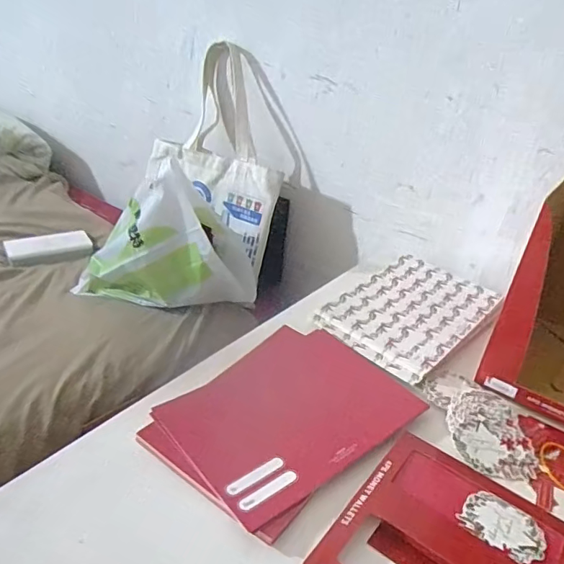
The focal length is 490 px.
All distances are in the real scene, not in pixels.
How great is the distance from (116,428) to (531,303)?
0.469 meters

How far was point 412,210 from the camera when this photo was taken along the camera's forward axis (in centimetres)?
88.1

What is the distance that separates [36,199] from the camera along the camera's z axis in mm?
1260

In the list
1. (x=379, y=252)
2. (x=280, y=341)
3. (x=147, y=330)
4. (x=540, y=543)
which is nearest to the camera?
(x=540, y=543)

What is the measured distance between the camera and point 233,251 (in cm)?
95.3

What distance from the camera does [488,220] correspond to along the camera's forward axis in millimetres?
807

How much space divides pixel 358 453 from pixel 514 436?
185 mm

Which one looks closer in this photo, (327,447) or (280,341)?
(327,447)

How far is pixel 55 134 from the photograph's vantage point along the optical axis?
1456 mm

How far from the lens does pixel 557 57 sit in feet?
2.259

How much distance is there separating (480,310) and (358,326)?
204 millimetres

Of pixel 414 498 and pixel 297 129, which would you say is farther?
pixel 297 129

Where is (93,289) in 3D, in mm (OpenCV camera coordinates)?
(-353, 16, 898)

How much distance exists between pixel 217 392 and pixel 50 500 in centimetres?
19.7

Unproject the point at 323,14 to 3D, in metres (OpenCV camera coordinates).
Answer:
(0.071, -0.459, 0.880)

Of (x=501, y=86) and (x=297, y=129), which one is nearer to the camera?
(x=501, y=86)

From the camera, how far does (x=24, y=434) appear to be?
63.5 centimetres

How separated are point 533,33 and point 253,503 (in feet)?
2.307

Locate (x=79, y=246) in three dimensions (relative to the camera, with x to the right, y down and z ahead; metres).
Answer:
(-0.452, -0.077, 1.077)

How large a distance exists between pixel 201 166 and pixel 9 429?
59.4 centimetres

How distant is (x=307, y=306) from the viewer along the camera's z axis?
0.714 m

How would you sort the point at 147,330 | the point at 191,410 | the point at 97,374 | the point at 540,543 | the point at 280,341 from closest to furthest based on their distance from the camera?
the point at 540,543
the point at 191,410
the point at 280,341
the point at 97,374
the point at 147,330

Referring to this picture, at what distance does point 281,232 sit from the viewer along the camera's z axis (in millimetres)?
1042
